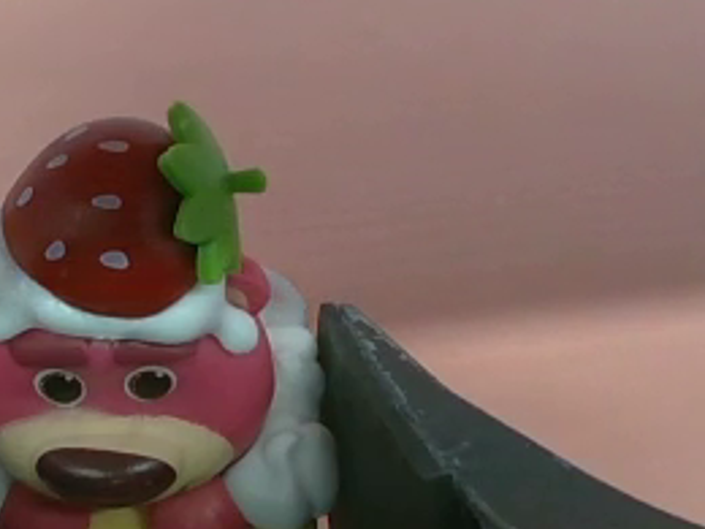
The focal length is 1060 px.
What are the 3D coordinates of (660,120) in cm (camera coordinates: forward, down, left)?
(22.9, -3.0, -6.3)

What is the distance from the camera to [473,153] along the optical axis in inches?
8.41

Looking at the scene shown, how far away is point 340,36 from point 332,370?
116mm

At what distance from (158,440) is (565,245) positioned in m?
0.111

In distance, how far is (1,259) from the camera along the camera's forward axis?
4.12 inches

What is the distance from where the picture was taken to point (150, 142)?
0.103m

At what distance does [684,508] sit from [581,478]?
0.086 m

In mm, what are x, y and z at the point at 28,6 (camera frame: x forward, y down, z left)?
(220, -56, 70)

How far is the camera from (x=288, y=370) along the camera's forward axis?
0.127 metres

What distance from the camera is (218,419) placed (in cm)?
11.4

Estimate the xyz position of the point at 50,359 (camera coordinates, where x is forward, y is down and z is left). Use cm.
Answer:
(10.7, 1.0, 3.1)

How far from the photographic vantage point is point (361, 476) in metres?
0.118

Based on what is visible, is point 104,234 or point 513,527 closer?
point 513,527

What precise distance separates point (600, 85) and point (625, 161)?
22 mm

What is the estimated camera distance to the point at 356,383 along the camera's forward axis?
0.121 metres

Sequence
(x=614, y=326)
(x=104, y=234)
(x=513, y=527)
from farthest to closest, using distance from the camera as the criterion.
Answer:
(x=614, y=326) → (x=104, y=234) → (x=513, y=527)

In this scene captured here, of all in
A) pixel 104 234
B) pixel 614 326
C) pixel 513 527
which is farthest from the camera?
pixel 614 326

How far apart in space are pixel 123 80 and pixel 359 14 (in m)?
0.057

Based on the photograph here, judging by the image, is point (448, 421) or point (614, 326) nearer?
point (448, 421)

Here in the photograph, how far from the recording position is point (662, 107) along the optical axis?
23.1 cm

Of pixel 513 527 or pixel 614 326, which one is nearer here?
pixel 513 527

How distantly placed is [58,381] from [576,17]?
0.572 feet

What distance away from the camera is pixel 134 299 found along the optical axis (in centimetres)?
10.3
